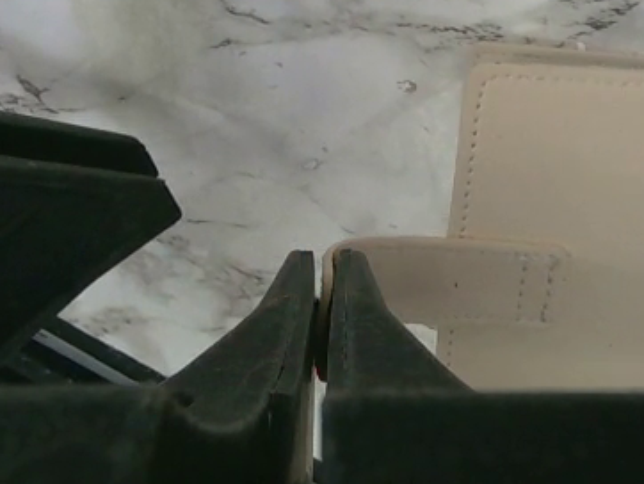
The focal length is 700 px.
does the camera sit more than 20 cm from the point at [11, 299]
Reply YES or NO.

NO.

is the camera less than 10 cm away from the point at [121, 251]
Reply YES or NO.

NO.

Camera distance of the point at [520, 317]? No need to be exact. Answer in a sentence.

In camera coordinates, the point at [520, 317] has a depth of 17 cm.

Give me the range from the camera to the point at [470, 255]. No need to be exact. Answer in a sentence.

From the lens, the point at [470, 255] is about 16 cm away.

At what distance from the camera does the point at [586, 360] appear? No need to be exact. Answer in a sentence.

The range from the camera to the point at [586, 360] is 18 cm.

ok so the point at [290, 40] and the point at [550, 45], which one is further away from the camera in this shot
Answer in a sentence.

Of the two, the point at [290, 40] and the point at [550, 45], the farther is the point at [290, 40].

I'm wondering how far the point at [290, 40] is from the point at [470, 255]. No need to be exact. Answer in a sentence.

Taking depth into account, the point at [470, 255] and the point at [290, 40] are 10 cm apart.

